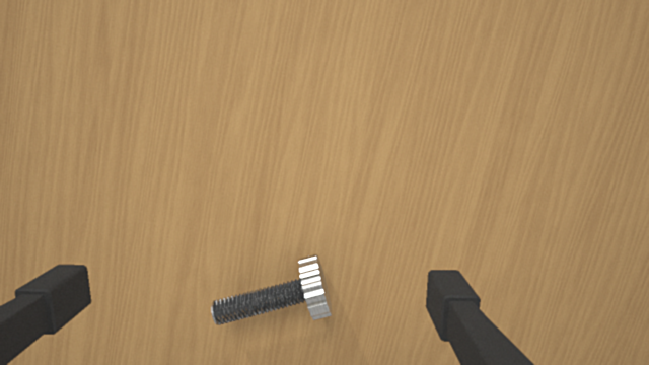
dist the spot at (x=616, y=294) to the bolt at pixel (x=279, y=296)	173 millimetres
depth of the bolt at pixel (x=279, y=296)	176 millimetres
measured distance the spot at (x=508, y=219) to the spot at (x=307, y=359)	125 millimetres
depth at the spot at (x=100, y=253)	190 millimetres
lens-to-spot at (x=349, y=38) distance	177 millimetres
the spot at (x=386, y=33) depth estimate	177 millimetres
